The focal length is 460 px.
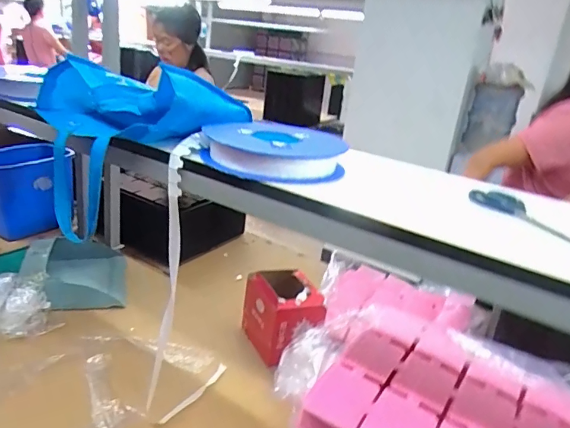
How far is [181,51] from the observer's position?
1768mm

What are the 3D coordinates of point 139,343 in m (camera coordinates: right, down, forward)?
(-0.303, 0.269, 0.956)

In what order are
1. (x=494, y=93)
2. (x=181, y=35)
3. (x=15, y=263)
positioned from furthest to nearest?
(x=494, y=93)
(x=181, y=35)
(x=15, y=263)

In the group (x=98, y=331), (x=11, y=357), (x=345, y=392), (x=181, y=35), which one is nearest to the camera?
(x=345, y=392)

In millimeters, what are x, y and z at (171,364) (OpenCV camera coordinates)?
(-229, 303, 923)

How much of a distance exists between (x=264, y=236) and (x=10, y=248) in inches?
29.38

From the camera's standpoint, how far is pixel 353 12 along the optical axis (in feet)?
7.392

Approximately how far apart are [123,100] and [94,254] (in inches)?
25.65

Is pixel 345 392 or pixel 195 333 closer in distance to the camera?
pixel 345 392

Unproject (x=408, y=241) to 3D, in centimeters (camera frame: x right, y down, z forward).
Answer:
(13.0, 2.9, 48.2)

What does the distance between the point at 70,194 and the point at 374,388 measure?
1136mm

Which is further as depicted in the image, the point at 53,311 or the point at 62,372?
the point at 53,311

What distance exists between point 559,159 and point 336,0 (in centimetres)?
143.1

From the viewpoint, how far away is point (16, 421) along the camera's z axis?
745 mm

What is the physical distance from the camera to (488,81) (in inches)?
84.22

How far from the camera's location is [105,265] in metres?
1.252

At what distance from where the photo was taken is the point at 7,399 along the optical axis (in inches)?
30.74

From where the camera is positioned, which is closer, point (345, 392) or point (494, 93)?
point (345, 392)

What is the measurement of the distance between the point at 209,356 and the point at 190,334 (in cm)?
14.9

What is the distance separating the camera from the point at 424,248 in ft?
1.557

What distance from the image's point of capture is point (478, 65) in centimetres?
209.8

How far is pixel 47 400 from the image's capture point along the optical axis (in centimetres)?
79.2

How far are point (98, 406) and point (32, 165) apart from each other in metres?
0.720
